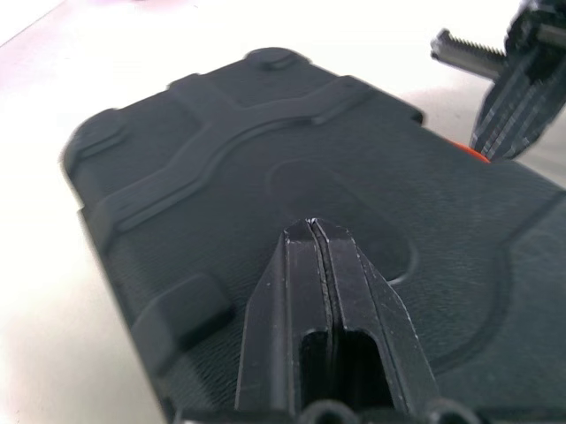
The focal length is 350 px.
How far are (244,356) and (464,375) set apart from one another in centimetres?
6.1

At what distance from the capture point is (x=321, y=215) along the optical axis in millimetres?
117

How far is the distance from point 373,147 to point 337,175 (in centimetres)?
2.1

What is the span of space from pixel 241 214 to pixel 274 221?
1.2 cm

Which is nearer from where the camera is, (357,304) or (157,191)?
(357,304)

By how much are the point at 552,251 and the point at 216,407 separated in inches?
4.17

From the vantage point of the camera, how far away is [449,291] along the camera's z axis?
99 millimetres

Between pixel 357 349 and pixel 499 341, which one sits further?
pixel 499 341

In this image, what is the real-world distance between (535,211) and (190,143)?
0.128m

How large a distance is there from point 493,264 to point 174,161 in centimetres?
11.7

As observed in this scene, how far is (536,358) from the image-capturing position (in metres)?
0.088

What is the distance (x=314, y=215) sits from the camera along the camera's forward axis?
0.117 m

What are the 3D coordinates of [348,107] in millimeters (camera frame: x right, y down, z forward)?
(29, -47, 152)

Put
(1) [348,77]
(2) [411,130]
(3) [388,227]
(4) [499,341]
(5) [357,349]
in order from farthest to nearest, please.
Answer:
(1) [348,77] > (2) [411,130] > (3) [388,227] > (4) [499,341] > (5) [357,349]

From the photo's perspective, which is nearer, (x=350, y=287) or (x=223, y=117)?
(x=350, y=287)

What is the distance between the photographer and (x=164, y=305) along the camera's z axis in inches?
3.91

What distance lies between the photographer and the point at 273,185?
12.6cm

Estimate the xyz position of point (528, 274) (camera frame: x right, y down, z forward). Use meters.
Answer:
(0.072, 0.017, 0.100)

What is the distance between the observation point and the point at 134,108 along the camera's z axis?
0.166 meters

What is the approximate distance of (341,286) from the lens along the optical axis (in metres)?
0.066

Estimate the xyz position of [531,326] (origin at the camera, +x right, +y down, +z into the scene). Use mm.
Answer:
(67, 30, 92)

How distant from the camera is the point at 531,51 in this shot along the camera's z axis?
159 mm

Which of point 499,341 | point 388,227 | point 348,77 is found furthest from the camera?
point 348,77
